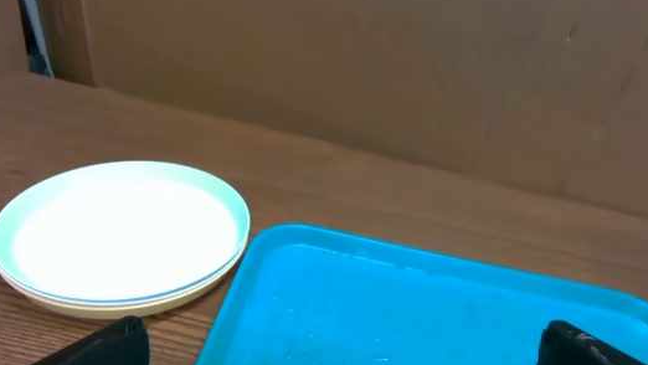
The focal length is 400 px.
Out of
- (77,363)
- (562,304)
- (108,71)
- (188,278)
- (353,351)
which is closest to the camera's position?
(77,363)

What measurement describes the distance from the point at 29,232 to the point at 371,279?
279 millimetres

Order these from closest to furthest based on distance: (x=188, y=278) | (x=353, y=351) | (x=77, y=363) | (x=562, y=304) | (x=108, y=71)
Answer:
(x=77, y=363)
(x=353, y=351)
(x=188, y=278)
(x=562, y=304)
(x=108, y=71)

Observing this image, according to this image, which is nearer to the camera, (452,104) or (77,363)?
(77,363)

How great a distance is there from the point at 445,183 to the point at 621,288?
243 mm

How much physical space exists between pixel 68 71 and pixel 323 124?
1.407 ft

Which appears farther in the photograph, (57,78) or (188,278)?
(57,78)

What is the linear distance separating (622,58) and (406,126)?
289mm

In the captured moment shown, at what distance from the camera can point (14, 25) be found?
2.095 feet

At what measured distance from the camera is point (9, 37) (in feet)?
2.075

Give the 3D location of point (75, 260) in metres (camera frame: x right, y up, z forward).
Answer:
(-0.191, -0.060, 0.316)

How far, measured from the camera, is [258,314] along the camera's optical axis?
0.302m

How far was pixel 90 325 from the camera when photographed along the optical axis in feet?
0.893

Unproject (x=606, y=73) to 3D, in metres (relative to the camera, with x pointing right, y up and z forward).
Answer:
(0.372, 0.143, 0.512)

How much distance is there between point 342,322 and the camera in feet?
1.015

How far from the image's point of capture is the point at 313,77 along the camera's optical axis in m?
0.587

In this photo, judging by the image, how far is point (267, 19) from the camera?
0.562 meters

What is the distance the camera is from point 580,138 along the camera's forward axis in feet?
1.838

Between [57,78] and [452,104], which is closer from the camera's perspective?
[452,104]

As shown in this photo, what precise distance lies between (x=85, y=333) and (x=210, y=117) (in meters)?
0.396

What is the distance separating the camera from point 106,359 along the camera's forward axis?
0.264 feet

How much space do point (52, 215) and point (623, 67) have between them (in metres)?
0.661

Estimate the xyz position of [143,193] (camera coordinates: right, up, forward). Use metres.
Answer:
(-0.174, -0.010, 0.397)
